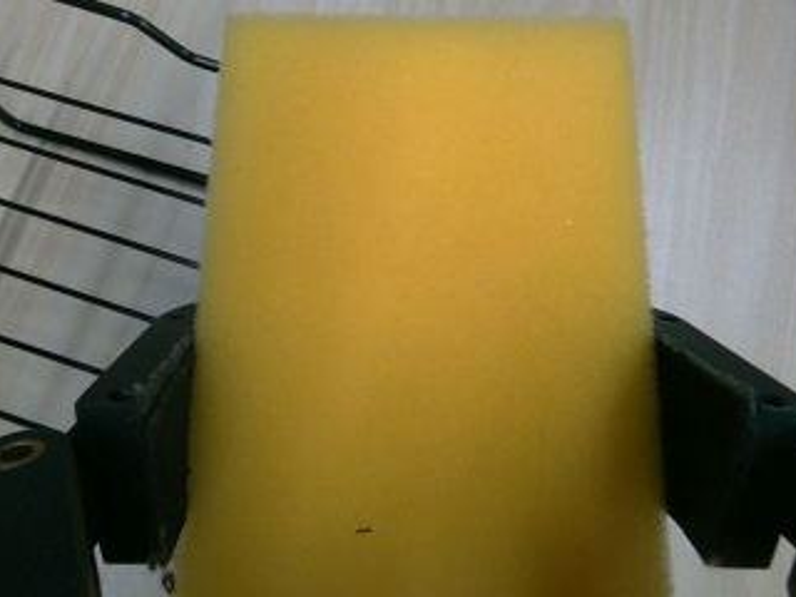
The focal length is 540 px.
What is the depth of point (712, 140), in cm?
19.4
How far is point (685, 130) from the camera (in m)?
0.195
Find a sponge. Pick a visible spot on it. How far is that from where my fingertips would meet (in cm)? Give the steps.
Where the fingertips would meet: at (411, 334), depth ≈ 11.4 cm
Sponge: at (424, 160), depth ≈ 8.2 cm
Ahead = object depth - fingertip depth = 8.2 - 11.4 = -3.2 cm
Right of the fingertips ≈ -0.1 cm
Down from the fingertips ≈ -2.9 cm
Distance = √(ahead² + right² + down²) = √((-3.2)² + (-0.1)² + (-2.9)²) = 4.3 cm
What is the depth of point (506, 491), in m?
0.076
